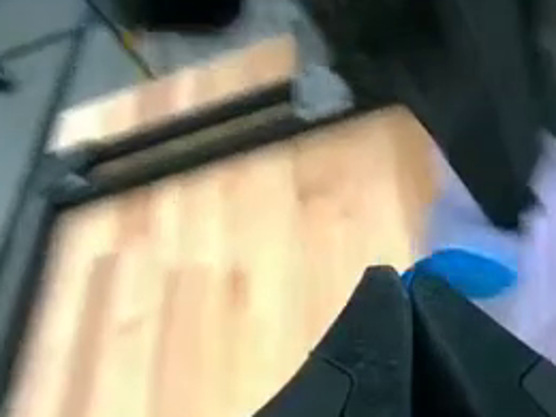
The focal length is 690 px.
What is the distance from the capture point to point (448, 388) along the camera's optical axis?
7.3 cm

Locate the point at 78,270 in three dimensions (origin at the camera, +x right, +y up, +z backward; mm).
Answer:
(-192, -60, -698)

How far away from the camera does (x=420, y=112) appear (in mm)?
182

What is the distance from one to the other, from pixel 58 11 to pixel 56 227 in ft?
8.55

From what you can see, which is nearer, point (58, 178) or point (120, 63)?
point (58, 178)

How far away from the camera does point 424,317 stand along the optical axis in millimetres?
84

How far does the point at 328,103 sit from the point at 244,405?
0.29 metres

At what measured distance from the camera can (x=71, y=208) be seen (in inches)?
30.07

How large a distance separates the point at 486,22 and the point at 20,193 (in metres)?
2.33

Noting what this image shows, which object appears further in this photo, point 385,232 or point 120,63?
point 120,63

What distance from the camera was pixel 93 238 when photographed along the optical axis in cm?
72.0

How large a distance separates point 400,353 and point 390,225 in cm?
50.8

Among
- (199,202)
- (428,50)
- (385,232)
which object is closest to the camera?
(428,50)

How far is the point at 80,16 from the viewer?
300.6 cm

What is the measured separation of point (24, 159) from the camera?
2.45 meters

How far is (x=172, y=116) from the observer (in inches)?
30.58

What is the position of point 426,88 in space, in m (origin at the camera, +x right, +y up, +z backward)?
(0.039, 0.031, -0.178)

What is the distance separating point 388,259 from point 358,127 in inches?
6.42

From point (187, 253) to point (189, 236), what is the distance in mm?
20

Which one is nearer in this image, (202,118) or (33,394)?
(33,394)

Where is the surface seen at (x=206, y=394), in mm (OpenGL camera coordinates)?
(-54, -144, -550)

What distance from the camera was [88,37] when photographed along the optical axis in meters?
2.88

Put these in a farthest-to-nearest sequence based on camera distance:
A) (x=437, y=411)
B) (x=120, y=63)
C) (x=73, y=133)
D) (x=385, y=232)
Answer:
(x=120, y=63)
(x=73, y=133)
(x=385, y=232)
(x=437, y=411)
